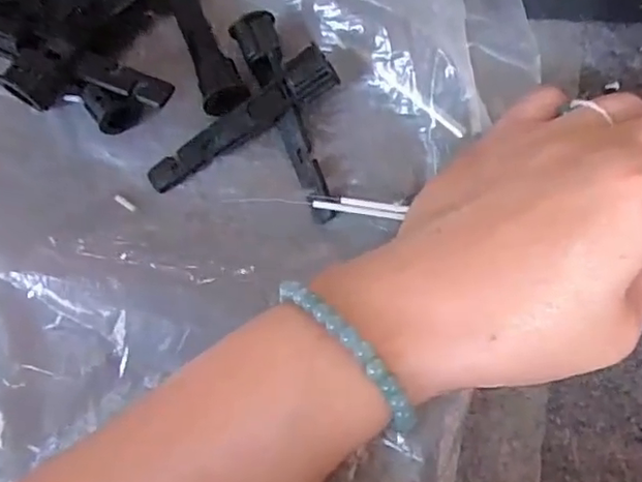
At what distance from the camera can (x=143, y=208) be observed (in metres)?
0.248

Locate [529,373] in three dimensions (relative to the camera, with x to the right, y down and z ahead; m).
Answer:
(0.057, 0.036, 0.165)

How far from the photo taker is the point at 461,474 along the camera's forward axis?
0.212 meters

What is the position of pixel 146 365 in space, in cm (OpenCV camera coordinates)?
(-6.5, 4.6, 23.2)

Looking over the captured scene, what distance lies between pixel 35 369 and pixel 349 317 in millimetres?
131

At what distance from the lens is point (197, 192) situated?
9.71 inches

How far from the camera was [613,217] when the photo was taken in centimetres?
16.1

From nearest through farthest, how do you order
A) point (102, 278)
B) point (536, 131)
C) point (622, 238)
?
1. point (622, 238)
2. point (536, 131)
3. point (102, 278)

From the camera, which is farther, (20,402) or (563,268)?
(20,402)

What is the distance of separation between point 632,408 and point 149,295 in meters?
0.176

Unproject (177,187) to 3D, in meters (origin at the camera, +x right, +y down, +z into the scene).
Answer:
(-0.057, -0.021, 0.247)

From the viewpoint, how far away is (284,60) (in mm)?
246

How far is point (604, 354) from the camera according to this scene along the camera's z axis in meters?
0.168

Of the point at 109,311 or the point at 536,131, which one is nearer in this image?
the point at 536,131

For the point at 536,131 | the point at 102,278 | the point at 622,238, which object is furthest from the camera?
the point at 102,278

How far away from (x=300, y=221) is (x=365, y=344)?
89mm

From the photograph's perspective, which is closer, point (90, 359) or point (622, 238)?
point (622, 238)

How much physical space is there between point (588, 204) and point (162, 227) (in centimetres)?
15.6

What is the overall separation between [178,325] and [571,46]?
18.2 centimetres

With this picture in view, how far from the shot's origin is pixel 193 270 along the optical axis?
230 mm

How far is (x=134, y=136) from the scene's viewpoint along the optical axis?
25.5 centimetres

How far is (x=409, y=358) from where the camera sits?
162 mm

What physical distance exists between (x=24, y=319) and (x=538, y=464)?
189 millimetres
